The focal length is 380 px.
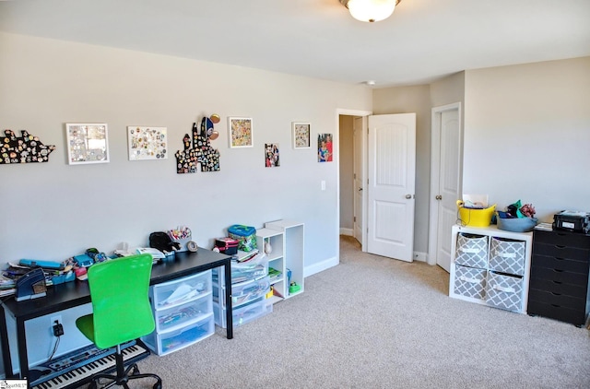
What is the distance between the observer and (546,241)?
3.40 meters

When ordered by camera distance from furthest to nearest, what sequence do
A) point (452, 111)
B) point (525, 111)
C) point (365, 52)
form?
point (452, 111) > point (525, 111) > point (365, 52)

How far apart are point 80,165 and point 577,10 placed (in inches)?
134

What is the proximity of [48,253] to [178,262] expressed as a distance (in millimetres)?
886

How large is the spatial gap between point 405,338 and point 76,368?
248cm

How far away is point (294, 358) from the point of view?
2885 millimetres

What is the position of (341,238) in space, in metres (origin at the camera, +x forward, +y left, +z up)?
(6.43, -0.78, -0.74)

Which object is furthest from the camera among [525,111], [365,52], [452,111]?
[452,111]

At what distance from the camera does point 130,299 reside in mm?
2312

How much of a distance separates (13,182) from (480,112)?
4220 mm

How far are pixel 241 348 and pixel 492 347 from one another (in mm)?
1975

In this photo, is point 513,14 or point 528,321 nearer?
point 513,14

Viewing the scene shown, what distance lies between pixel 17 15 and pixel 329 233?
3722 millimetres

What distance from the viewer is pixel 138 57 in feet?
9.99

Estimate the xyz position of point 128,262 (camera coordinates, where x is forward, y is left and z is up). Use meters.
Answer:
(2.26, 0.98, -0.40)

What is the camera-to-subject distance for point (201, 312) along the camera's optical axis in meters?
3.15

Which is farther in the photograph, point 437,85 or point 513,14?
point 437,85

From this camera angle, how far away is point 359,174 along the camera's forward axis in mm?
6113

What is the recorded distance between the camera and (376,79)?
4.54 metres

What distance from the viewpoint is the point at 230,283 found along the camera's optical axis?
309cm

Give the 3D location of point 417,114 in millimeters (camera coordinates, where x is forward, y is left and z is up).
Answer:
(5039, -1610, 1051)

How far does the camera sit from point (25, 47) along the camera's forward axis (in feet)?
8.33

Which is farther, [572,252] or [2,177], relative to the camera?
[572,252]
